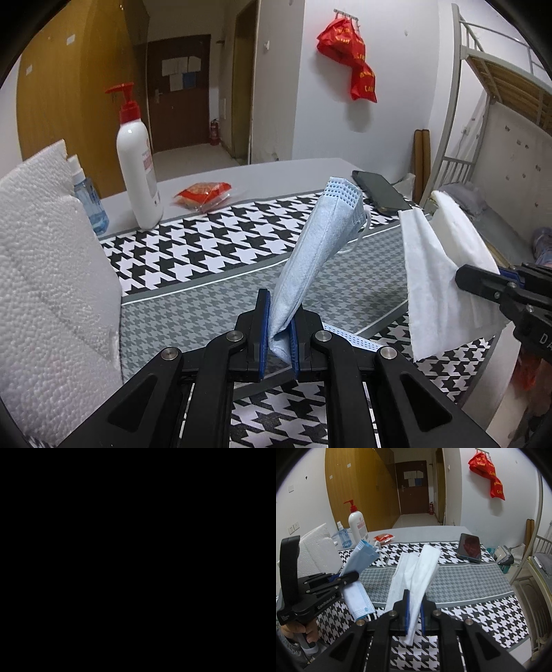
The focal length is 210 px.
The real-world distance between the spot at column 382, row 71 and the red snack packet at column 204, row 193 is approximately 1.669 metres.
From the lens, the spot at column 119, row 249 is about 0.222 metres away.
Between the red snack packet at column 204, row 193 and the white pump bottle at column 138, row 169, the one that comes first in depth is the white pump bottle.
